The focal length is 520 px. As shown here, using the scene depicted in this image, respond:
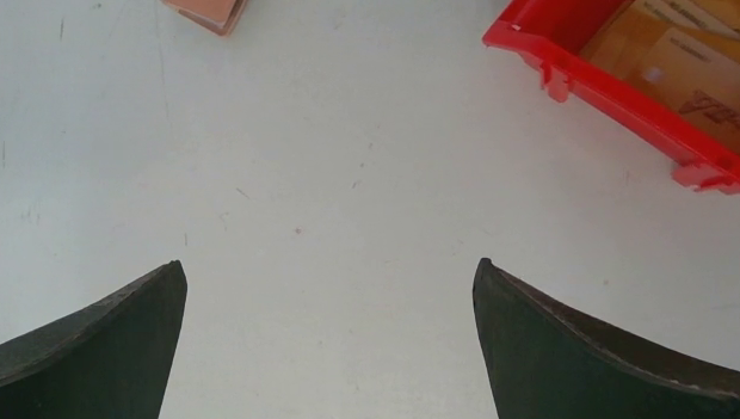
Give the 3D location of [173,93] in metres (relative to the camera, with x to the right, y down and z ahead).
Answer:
(-0.172, -0.101, 0.438)

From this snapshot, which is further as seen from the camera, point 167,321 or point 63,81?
point 63,81

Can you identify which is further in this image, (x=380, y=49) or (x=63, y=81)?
(x=63, y=81)

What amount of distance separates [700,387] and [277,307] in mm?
354

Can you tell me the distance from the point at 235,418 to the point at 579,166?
0.321 m

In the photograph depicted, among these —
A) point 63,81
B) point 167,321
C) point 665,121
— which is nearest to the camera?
point 167,321

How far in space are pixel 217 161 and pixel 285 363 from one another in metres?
0.173

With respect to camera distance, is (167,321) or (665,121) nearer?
(167,321)

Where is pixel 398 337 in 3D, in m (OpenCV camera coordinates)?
(0.019, 0.092, 0.373)

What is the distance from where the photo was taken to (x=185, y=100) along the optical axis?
434 millimetres

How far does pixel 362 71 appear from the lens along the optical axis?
0.389m

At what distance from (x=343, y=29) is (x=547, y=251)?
220 millimetres

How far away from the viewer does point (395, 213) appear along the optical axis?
1.236 ft

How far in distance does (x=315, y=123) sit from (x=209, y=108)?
99mm

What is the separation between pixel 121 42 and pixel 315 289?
292 millimetres

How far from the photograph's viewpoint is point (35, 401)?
0.070 meters

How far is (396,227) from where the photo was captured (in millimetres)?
376

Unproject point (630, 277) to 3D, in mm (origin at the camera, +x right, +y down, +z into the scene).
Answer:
(162, 43, 332)

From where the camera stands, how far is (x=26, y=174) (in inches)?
19.09

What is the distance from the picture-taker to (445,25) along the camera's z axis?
0.372 meters

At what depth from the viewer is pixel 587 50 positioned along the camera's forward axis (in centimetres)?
33.8

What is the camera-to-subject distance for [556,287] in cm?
34.4

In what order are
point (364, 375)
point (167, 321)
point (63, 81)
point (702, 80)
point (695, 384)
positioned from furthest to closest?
point (63, 81), point (364, 375), point (702, 80), point (167, 321), point (695, 384)
